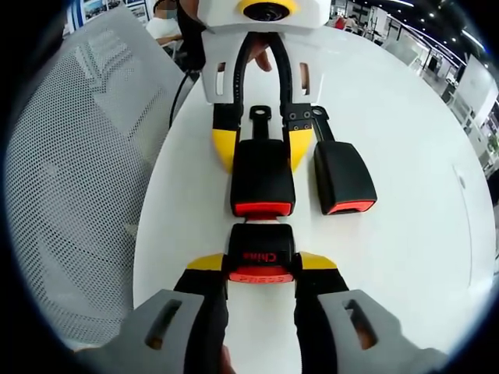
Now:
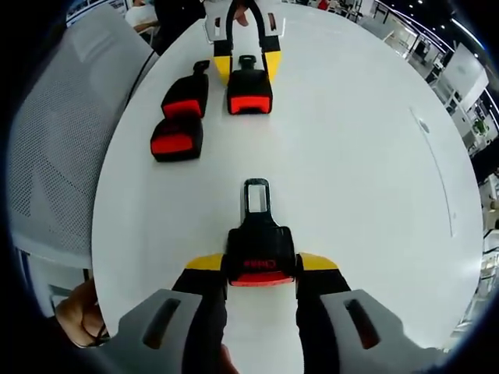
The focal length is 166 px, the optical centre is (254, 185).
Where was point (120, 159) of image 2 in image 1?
[165, 254]
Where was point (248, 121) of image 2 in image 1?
[340, 223]
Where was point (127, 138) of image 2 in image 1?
[169, 221]
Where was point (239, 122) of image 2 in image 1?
[332, 224]
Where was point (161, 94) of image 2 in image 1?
[210, 153]
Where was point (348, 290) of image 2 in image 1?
on the gripper
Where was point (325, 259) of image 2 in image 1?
on the gripper
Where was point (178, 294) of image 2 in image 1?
on the gripper
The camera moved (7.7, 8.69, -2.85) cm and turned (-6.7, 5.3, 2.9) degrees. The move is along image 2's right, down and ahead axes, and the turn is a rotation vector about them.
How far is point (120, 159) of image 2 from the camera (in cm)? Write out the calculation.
Same point in image 1: (165, 254)
Lens distortion: too large to triangulate
Estimated depth ~ 15.6 cm
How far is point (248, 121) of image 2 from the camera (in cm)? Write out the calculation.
Same point in image 1: (340, 223)
Lens distortion: too large to triangulate
Estimated depth ~ 17.8 cm
